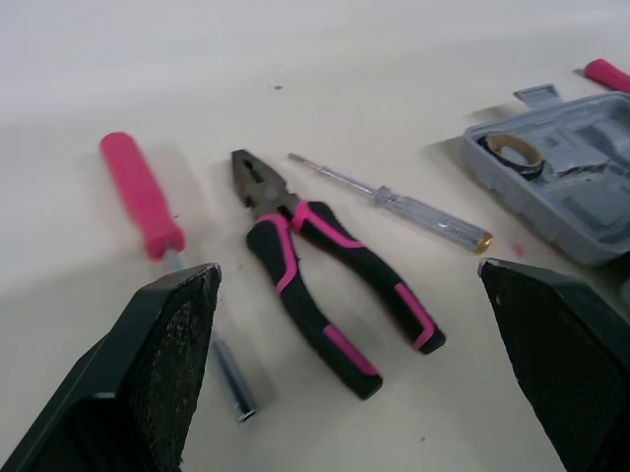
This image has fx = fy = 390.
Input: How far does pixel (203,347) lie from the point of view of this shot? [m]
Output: 0.090
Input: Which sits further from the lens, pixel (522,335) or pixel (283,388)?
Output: pixel (283,388)
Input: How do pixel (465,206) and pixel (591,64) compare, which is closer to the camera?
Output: pixel (465,206)
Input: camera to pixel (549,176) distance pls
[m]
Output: 0.259
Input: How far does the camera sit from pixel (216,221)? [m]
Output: 0.211
